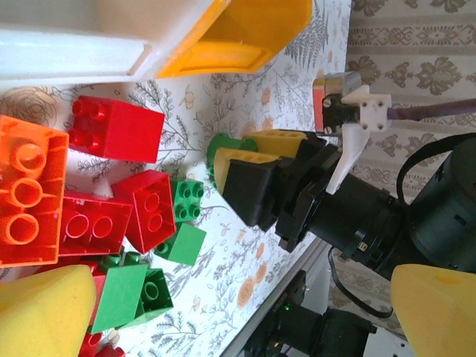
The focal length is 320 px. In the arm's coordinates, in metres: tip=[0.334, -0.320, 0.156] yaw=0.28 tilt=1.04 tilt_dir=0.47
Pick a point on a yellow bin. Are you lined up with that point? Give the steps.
Yellow bin: pixel (268, 11)
Going straight down, the gripper lands at: (46, 201)
Error right in the image: about 0.176 m
Error up in the image: about 0.099 m
Image right, in the arm's axes = (cos(yaw), sin(yaw)) = (cos(0.28), sin(0.28)) = (0.961, 0.276)
Image up, in the arm's axes = (-sin(yaw), cos(yaw)) = (-0.276, 0.961)
Move = error right * image right + error up * image up = 0.176 * (0.961, 0.276) + 0.099 * (-0.276, 0.961) = (0.142, 0.144) m
Goal = tip + move = (0.334, -0.320) + (0.142, 0.144) = (0.476, -0.176) m
Length of the move = sqrt(0.142^2 + 0.144^2) = 0.202 m
Lined up (within 0.02 m)? 0.202 >= 0.02, so no
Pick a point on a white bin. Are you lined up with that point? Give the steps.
White bin: pixel (99, 35)
Going straight down, the gripper lands at: (46, 201)
Error right in the image: about 0.027 m
Error up in the image: about 0.073 m
Image right, in the arm's axes = (cos(yaw), sin(yaw)) = (cos(0.28), sin(0.28)) = (0.961, 0.276)
Image up, in the arm's axes = (-sin(yaw), cos(yaw)) = (-0.276, 0.961)
Move = error right * image right + error up * image up = 0.027 * (0.961, 0.276) + 0.073 * (-0.276, 0.961) = (0.006, 0.078) m
Goal = tip + move = (0.334, -0.320) + (0.006, 0.078) = (0.340, -0.242) m
Length of the move = sqrt(0.006^2 + 0.078^2) = 0.078 m
Lined up (within 0.02 m)? 0.078 >= 0.02, so no
